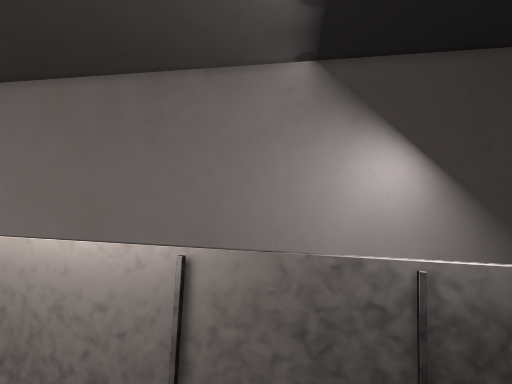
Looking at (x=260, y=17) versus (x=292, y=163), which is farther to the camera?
(x=292, y=163)

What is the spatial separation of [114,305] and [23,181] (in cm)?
103.3

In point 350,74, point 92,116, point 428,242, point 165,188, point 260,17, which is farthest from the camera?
point 92,116

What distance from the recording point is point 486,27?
1.217 m

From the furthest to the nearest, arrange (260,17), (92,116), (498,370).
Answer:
(92,116), (260,17), (498,370)

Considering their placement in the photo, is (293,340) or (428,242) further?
(428,242)

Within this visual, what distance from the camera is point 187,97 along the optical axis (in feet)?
5.344

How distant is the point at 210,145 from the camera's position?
1.573m

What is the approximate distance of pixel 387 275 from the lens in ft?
3.334

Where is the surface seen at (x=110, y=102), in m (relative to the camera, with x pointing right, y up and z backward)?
(-0.736, 0.453, -1.724)

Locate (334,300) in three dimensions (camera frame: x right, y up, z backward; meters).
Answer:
(0.240, -0.332, -1.042)

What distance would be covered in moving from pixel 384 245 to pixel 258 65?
3.152 feet

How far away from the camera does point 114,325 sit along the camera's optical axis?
119.7cm

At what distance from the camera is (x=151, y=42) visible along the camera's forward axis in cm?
141.5

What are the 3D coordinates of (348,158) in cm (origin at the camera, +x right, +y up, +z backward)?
(38.7, 14.0, -142.6)

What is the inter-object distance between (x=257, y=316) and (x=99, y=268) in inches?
23.74

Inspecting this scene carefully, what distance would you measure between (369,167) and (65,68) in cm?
152.9

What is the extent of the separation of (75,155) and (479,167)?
183.0 centimetres

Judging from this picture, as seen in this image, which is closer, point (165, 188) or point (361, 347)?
point (361, 347)

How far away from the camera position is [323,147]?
4.772 feet

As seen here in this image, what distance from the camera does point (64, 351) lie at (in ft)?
4.033

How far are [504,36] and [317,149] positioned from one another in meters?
0.793

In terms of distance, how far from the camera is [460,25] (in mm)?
1212
